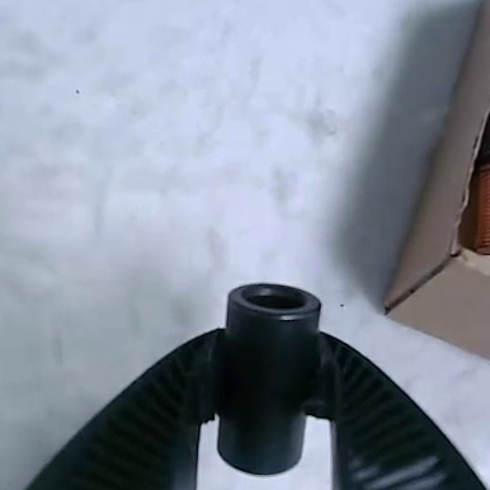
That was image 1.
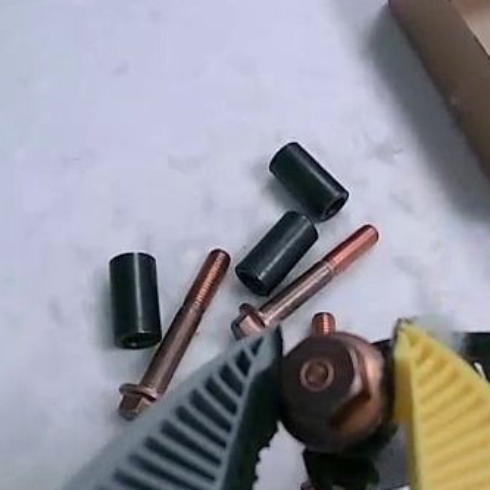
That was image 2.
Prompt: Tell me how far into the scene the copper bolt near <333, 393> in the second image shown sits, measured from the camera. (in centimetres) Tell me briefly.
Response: Maybe 11.7 cm.

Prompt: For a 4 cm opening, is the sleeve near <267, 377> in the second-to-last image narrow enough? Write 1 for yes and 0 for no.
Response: 1

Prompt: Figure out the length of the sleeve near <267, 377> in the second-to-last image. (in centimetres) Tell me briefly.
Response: It's 4.2 cm long.

